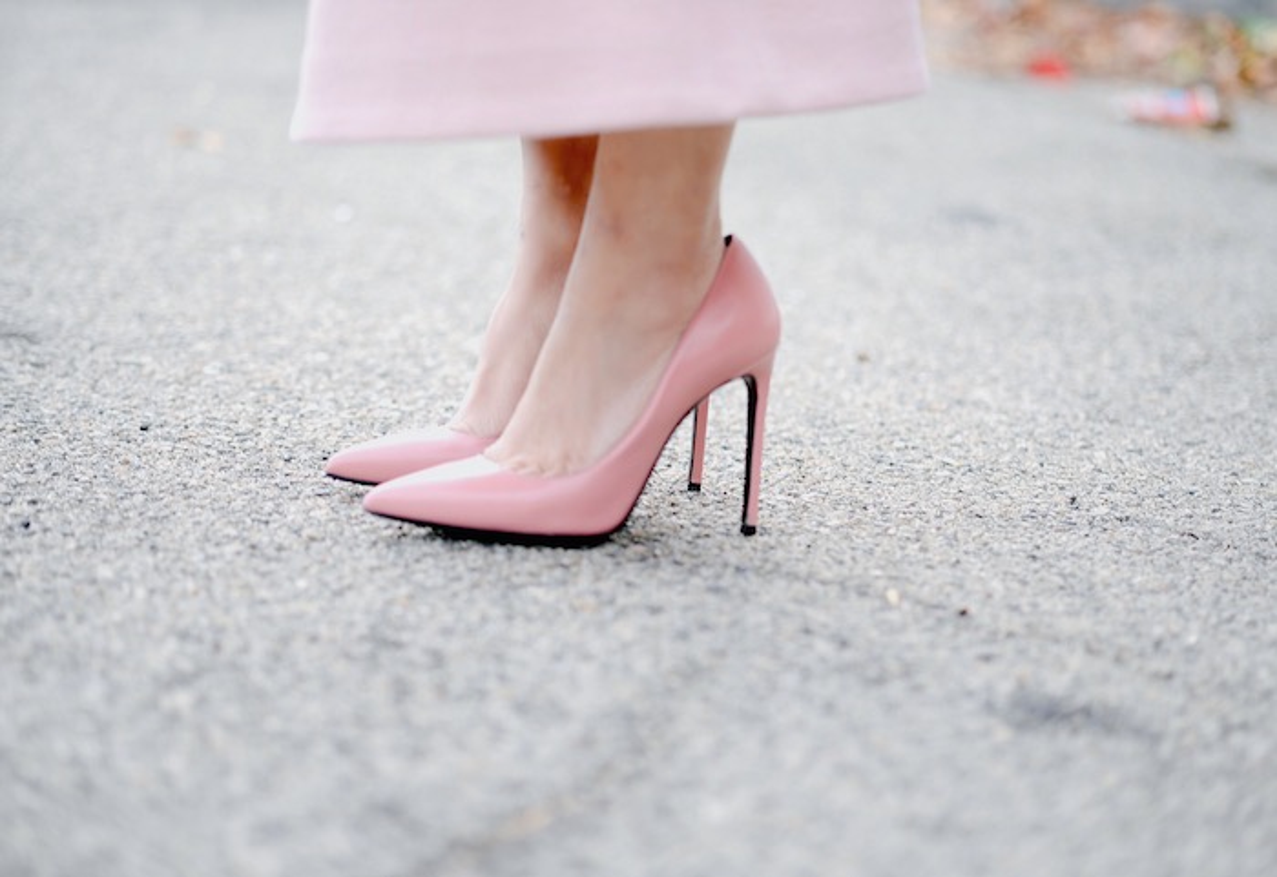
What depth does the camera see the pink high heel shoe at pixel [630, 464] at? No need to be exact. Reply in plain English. The pink high heel shoe at pixel [630, 464] lies at roughly 1.15 m from the camera.
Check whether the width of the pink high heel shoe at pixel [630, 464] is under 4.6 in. Yes
